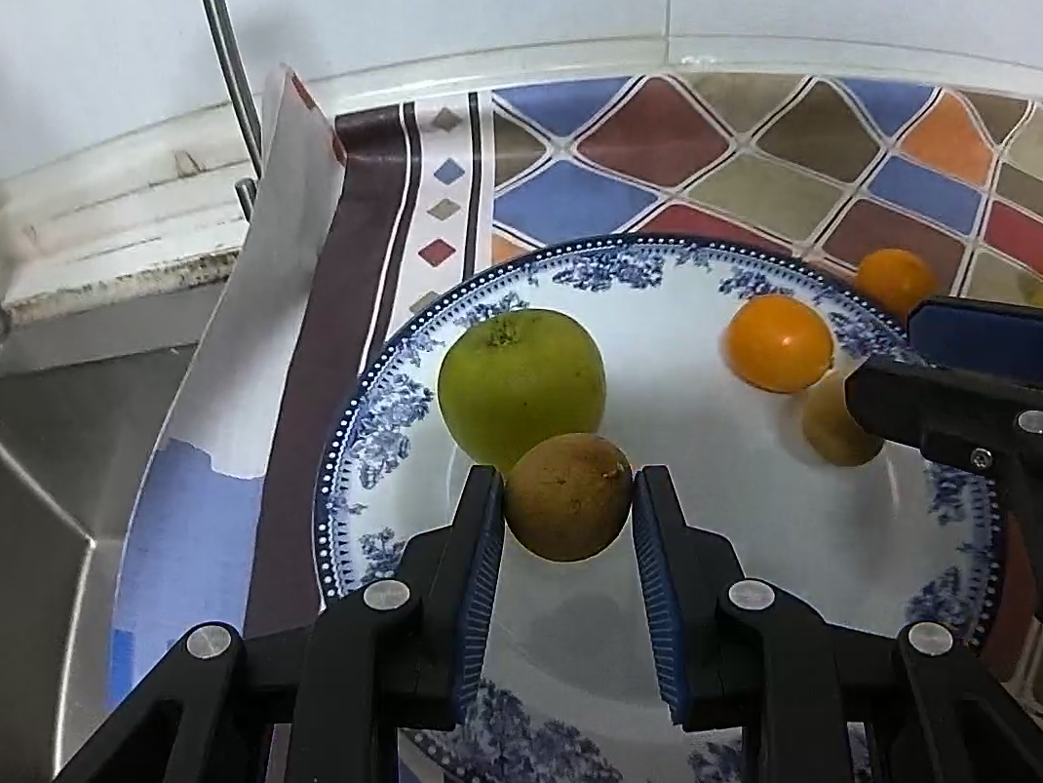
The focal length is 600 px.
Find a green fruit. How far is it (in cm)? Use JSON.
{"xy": [522, 378], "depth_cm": 16.1}
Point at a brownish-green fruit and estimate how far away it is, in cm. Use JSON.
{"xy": [565, 493], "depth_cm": 11.3}
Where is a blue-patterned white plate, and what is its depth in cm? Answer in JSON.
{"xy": [571, 735], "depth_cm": 12.1}
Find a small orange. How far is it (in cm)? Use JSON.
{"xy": [777, 343], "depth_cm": 19.4}
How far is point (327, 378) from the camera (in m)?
0.227
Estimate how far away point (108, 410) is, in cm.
24.2
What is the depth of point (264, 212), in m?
0.223
